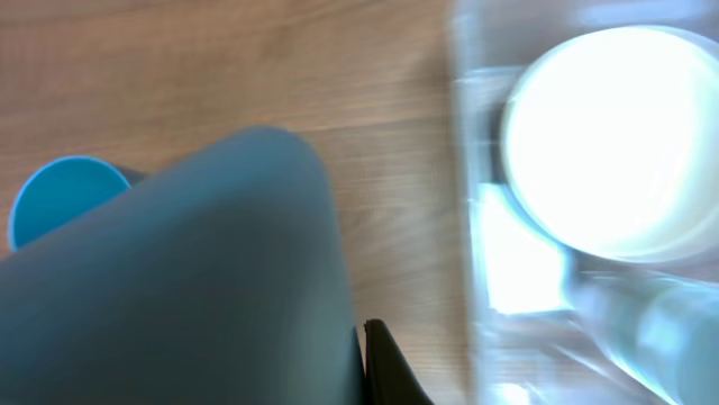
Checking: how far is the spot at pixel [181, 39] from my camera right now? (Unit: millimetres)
About 408 millimetres from the camera.

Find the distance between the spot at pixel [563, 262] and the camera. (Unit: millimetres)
That's 347 millimetres.

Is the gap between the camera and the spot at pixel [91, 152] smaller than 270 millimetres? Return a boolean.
false

